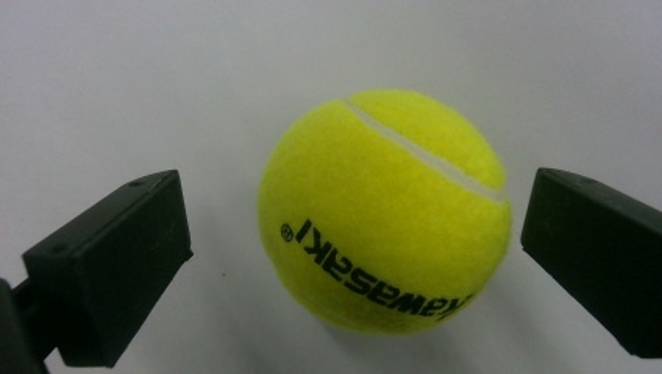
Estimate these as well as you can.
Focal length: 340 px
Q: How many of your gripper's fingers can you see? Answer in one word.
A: Two
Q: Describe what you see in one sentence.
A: A yellow-green Kawasaki tennis ball sits on a plain pale grey surface between the dark fingers of my gripper.
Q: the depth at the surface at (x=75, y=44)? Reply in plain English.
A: Approximately 5.6 in.
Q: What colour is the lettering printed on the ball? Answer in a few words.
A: It is black.
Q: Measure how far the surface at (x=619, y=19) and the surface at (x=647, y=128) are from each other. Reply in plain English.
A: About 1.7 in.
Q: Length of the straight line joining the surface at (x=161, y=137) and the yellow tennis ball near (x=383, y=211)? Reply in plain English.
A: Estimated: 4.3 in.
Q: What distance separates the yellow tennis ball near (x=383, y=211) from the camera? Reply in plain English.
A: The depth is 2.6 in.
